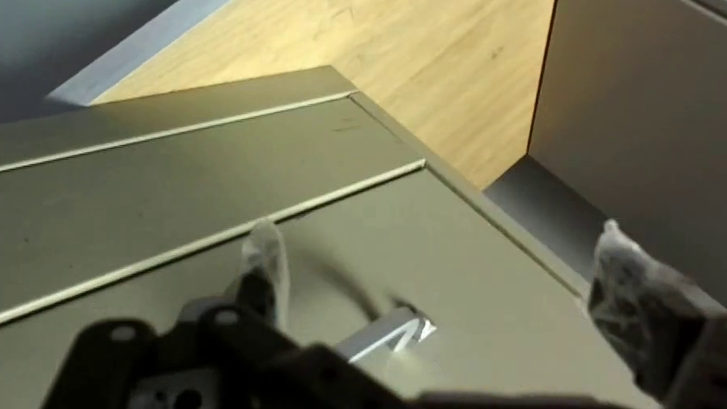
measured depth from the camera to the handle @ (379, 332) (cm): 26
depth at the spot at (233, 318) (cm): 11
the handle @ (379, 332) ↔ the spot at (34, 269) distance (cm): 16
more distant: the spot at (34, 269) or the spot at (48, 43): spot at (48, 43)
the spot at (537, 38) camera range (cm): 72
